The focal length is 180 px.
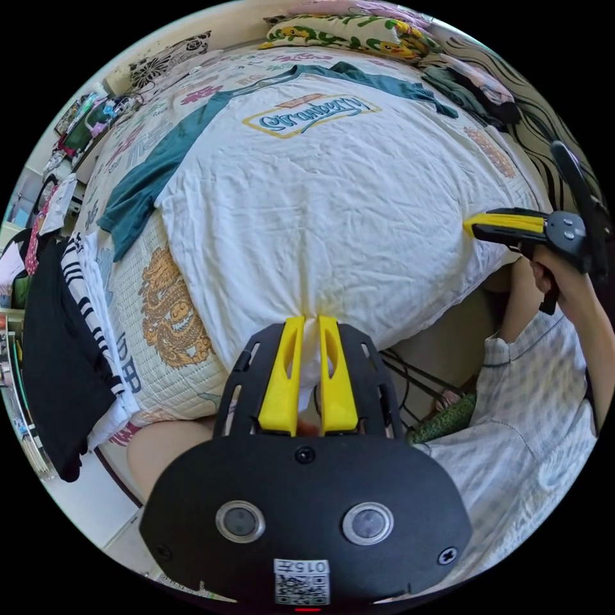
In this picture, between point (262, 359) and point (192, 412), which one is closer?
point (262, 359)

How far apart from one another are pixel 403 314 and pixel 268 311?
0.157 m

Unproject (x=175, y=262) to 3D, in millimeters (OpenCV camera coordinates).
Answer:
(-174, -64, 186)

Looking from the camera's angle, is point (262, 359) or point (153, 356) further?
point (153, 356)

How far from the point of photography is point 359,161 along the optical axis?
182 mm

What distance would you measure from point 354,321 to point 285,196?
0.546ft

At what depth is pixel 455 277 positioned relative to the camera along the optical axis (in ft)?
0.668

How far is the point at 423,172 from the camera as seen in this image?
0.181 m

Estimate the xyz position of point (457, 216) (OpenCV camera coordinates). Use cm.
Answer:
(21.1, -14.1, 18.6)

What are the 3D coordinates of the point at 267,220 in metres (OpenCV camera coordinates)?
(-0.051, -0.106, 0.187)

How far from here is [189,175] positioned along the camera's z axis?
18.8 centimetres

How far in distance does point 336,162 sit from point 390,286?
0.567 ft

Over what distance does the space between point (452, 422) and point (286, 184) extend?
1.314 ft

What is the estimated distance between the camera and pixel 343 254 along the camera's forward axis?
0.601ft

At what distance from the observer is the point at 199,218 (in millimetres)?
186

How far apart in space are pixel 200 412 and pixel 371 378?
9.68 inches

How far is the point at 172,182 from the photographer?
18.8 cm

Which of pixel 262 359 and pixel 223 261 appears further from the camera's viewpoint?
pixel 223 261

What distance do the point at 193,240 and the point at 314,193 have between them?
0.159 meters

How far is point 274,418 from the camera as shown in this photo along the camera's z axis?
0.062 m

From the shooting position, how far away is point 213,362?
0.617 ft
